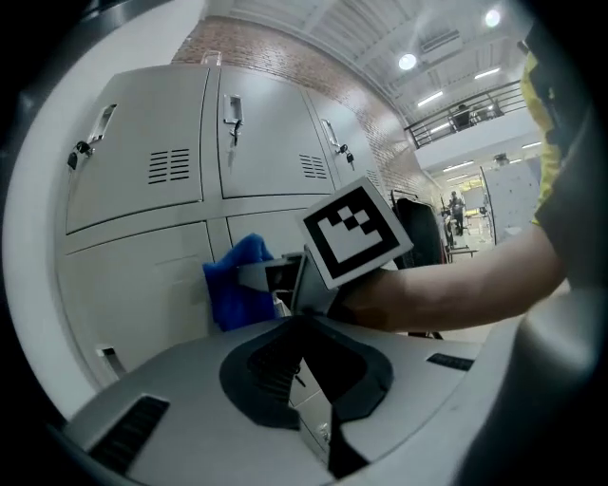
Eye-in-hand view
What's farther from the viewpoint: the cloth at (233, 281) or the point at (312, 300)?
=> cloth at (233, 281)
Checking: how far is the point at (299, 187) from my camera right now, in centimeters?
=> 29.1
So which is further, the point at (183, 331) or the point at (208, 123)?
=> point at (208, 123)
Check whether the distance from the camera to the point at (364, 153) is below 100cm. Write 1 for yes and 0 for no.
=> 1
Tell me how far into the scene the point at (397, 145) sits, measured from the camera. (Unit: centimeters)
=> 222.4
